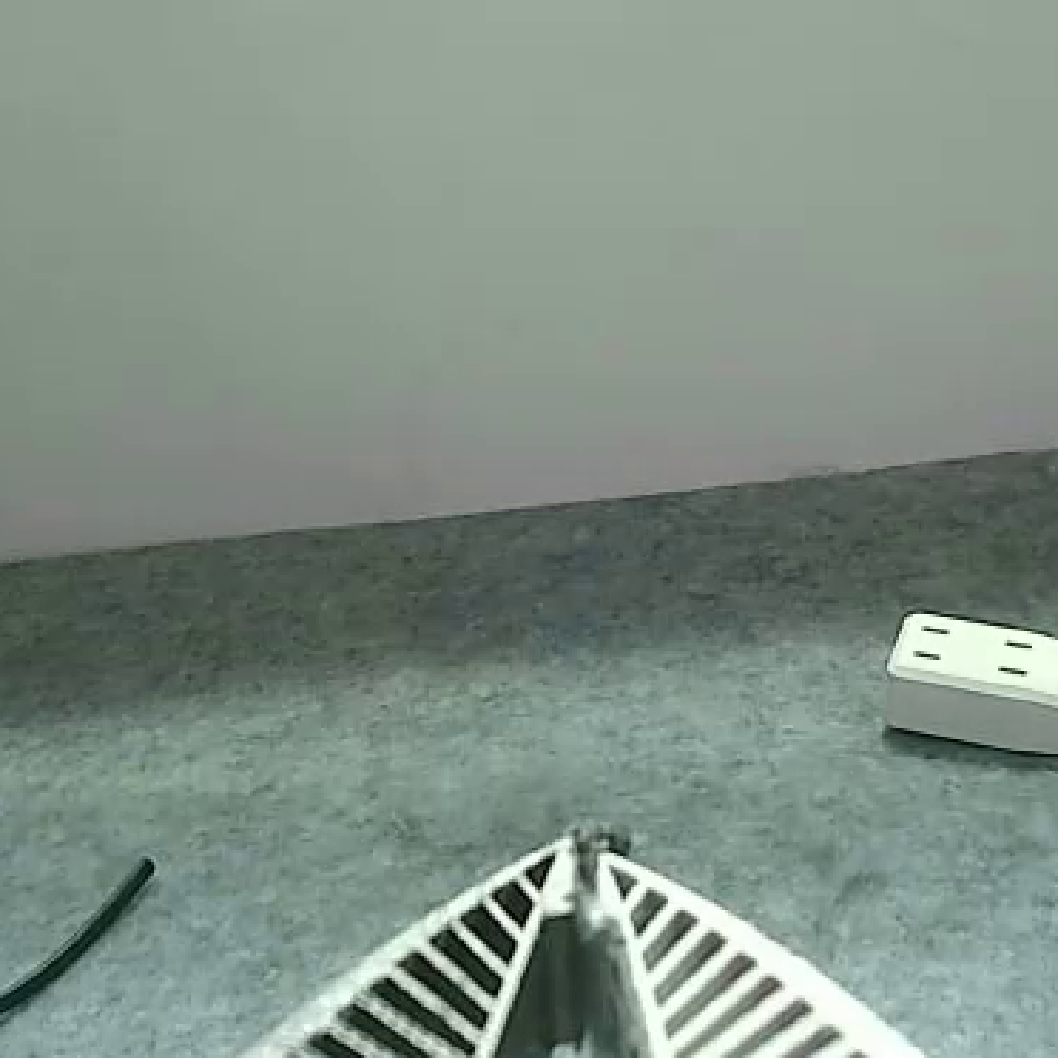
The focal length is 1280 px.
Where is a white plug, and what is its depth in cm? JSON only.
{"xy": [968, 681], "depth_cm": 32.4}
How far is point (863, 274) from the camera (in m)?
0.426
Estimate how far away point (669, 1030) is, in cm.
10.5
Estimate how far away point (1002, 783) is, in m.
0.322
